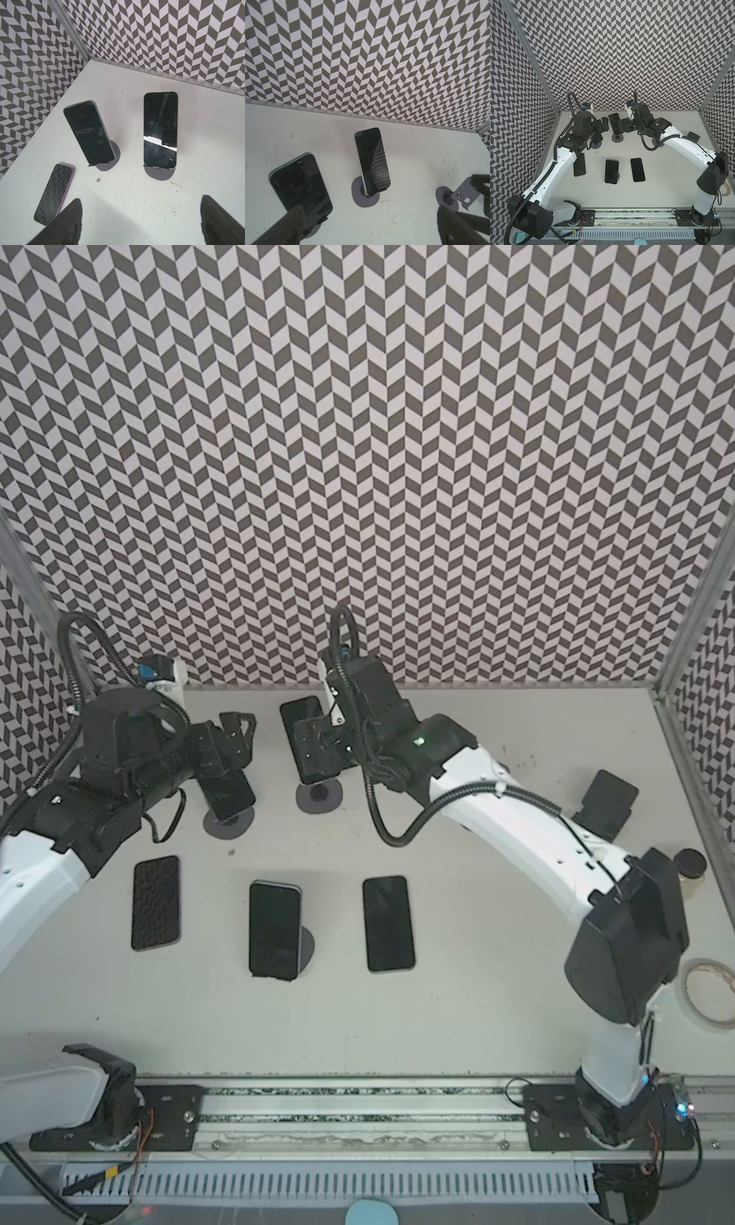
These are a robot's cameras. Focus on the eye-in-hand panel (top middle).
Out of the empty stand at (x=462, y=195) and the teal-edged phone at (x=300, y=182), which is closer to the end effector? Return JSON.
Answer: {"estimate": "teal-edged phone"}
